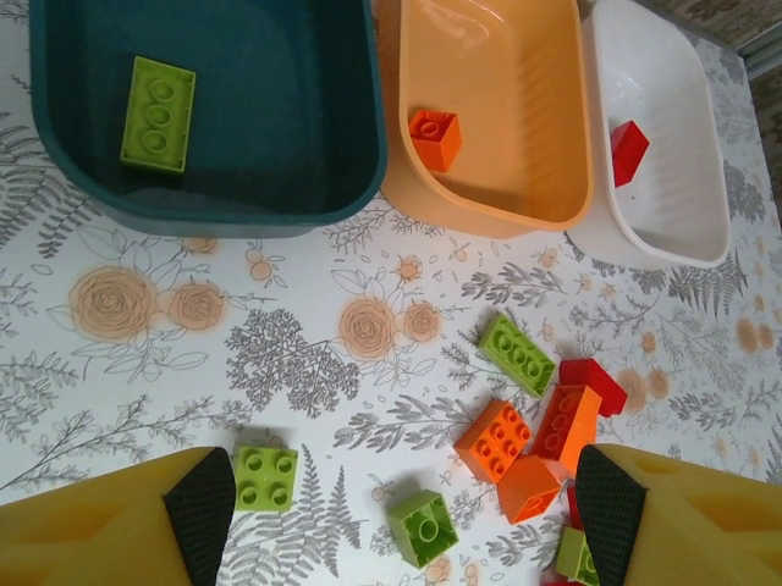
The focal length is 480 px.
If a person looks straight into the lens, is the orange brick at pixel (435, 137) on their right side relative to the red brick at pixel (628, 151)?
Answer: Yes.
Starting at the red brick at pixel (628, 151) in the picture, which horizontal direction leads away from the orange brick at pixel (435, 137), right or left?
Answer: Right.
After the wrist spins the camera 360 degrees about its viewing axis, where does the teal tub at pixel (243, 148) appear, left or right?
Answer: Left.
